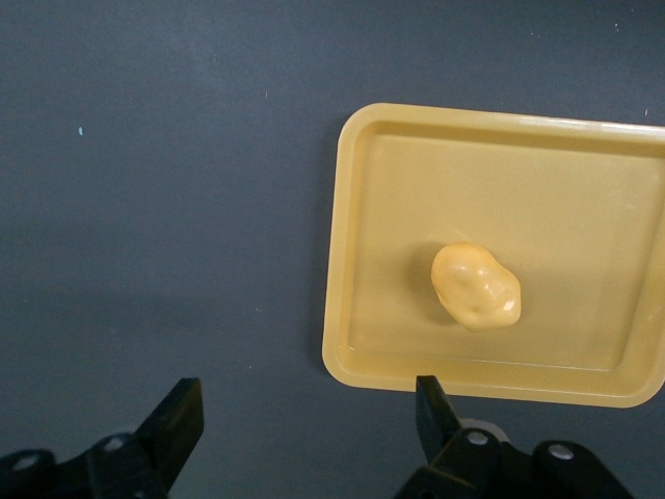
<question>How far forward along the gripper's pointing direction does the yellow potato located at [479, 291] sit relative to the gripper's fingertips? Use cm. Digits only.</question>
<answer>17.7</answer>
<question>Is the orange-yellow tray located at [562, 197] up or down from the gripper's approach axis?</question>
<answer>up</answer>
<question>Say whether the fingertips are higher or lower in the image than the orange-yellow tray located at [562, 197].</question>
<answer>lower</answer>
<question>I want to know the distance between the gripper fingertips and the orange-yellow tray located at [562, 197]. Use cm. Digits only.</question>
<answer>32.5</answer>
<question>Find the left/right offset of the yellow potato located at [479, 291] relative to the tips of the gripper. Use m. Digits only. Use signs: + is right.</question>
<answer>+0.131</answer>
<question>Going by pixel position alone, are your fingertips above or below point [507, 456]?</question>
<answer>above</answer>
